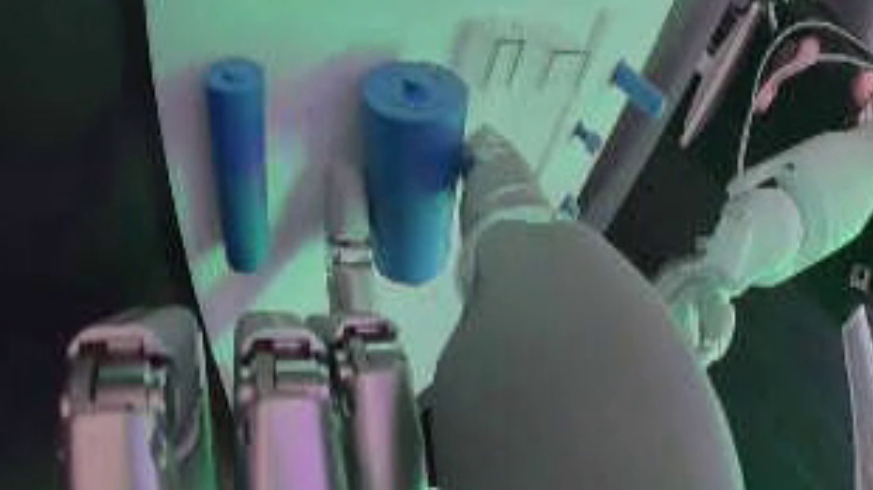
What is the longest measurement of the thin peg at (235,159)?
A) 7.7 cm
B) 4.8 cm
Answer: B
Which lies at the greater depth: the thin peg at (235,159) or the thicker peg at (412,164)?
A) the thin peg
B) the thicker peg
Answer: B
